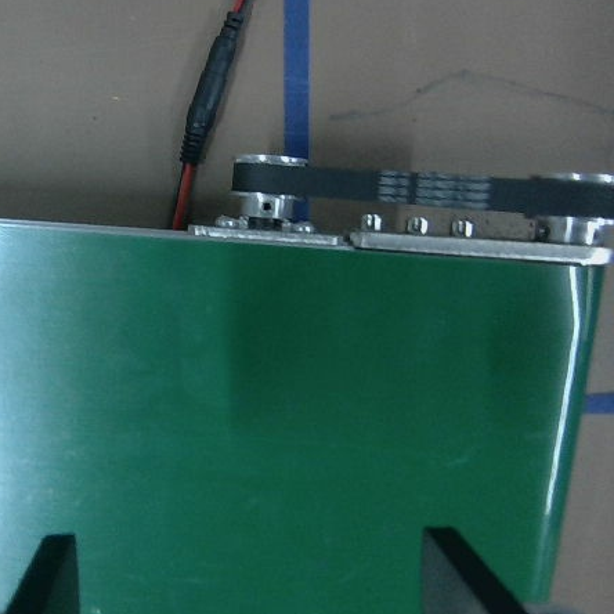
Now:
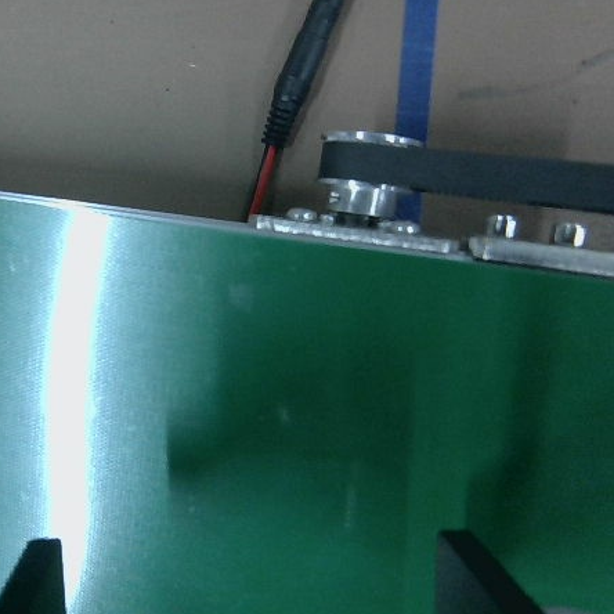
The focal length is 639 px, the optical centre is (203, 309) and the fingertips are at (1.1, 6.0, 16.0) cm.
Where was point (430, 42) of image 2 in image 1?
[306, 76]
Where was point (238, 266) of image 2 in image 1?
[183, 267]
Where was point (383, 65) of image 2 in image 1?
[271, 96]
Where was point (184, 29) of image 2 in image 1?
[106, 68]
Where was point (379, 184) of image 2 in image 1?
[279, 194]
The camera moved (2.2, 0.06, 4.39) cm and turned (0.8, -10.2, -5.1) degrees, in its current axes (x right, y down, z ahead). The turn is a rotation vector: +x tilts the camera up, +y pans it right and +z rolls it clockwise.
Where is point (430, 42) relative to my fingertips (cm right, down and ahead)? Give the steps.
Same point in image 1: (306, 76)
Lens distortion: small
Corrected for the turn = (306, 76) rotated by (-0.8, 10.2, 5.1) degrees = (448, 91)
Parallax in y = 91 - 42 = 49 px
Pixels from centre = 91 - 309 = -218 px
Depth = (focal length × move down - pixels from centre × move ahead) / parallax = (639 × 0.06 - (-218) × 4.39) / 49 = (38.34 - (-957.02)) / 49 = 995.36 / 49 = 20.3 cm
Right of the camera = (x - centre x) × depth / focal length = (430 - 203) × 20.3 / 639 = 7.2 cm
Down from the camera = (y - centre y) × depth / focal length = (42 - 309) × 20.3 / 639 = -8.5 cm
Offset = (right, down, depth) - fingertips = (7.2, -8.5, 20.3) - (1.1, 6.0, 16.0) = (6.1, -14.5, 4.3) cm
Between the fingers? no
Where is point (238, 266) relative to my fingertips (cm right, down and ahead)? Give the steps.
Same point in image 1: (183, 267)
Lens distortion: small
Corrected for the turn = (183, 267) rotated by (-0.8, 10.2, 5.1) degrees = (301, 279)
Parallax in x = 301 - 238 = 63 px
Pixels from centre = 301 - 203 = 98 px
Depth = (focal length × move right - pixels from centre × move ahead) / parallax = (639 × 2.2 - 98 × 4.39) / 63 = (1405.8 - 430.22) / 63 = 975.58 / 63 = 15.5 cm
Right of the camera = (x - centre x) × depth / focal length = (238 - 203) × 15.5 / 639 = 0.8 cm
Down from the camera = (y - centre y) × depth / focal length = (266 - 309) × 15.5 / 639 = -1.0 cm
Offset = (right, down, depth) - fingertips = (0.8, -1.0, 15.5) - (1.1, 6.0, 16.0) = (-0.3, -7.0, -0.5) cm
Between the fingers? no
